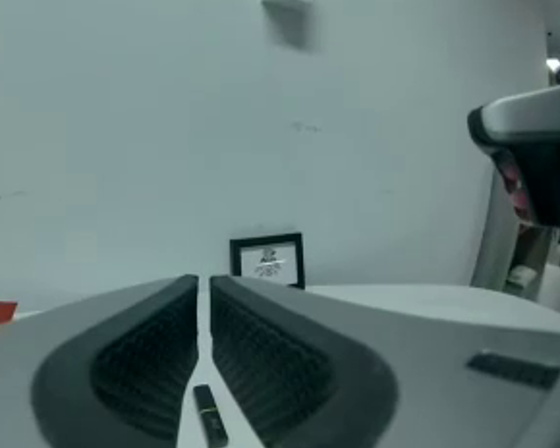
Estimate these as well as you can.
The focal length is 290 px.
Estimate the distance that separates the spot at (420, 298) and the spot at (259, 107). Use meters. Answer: approx 0.511 m
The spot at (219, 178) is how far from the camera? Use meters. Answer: 0.492 m.
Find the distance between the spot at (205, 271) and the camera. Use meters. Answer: 0.536 m from the camera.
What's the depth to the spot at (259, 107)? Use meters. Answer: About 0.490 m from the camera.
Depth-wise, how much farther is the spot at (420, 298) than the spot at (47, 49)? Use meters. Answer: 0.365 m behind.
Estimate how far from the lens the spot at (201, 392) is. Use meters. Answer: I'd estimate 0.340 m.
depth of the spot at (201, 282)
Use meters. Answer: Estimated at 0.540 m.
